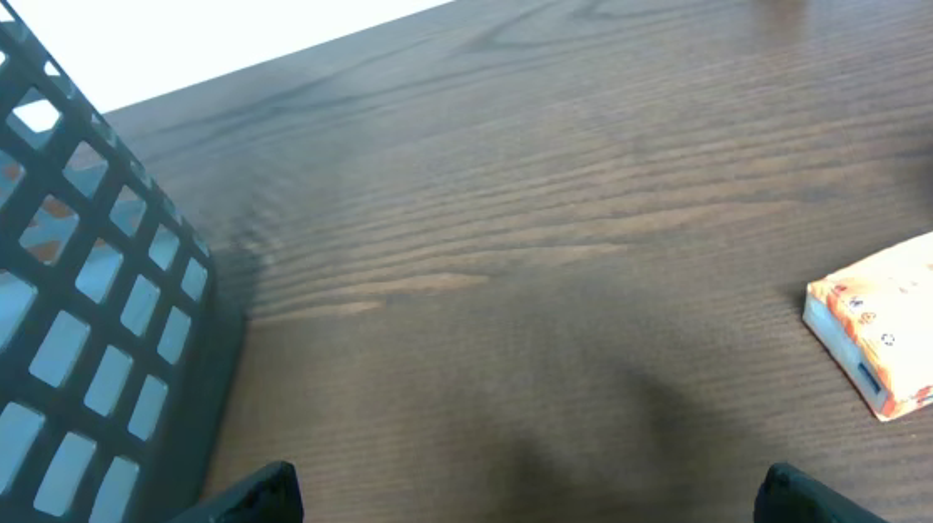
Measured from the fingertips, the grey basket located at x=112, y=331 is 197 millimeters away.
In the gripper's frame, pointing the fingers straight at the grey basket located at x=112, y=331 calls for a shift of 159 millimeters to the left and 30 millimeters down.
